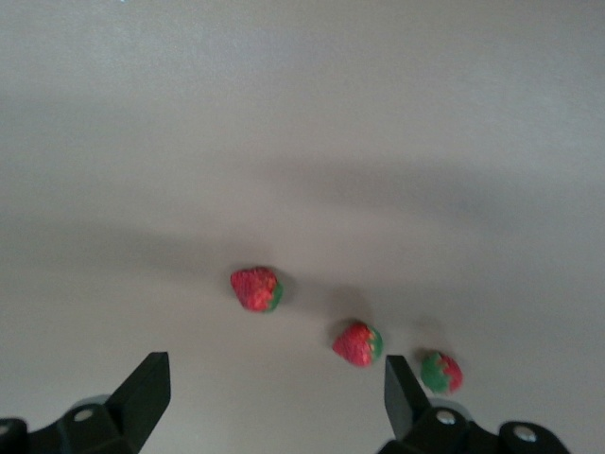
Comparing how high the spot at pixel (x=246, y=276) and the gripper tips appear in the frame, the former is higher.
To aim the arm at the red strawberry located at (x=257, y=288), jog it 0.021 metres to the left and 0.007 metres up.
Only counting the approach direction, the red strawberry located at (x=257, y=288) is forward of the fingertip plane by 0.095 metres.
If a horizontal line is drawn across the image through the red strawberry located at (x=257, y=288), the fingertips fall below it.
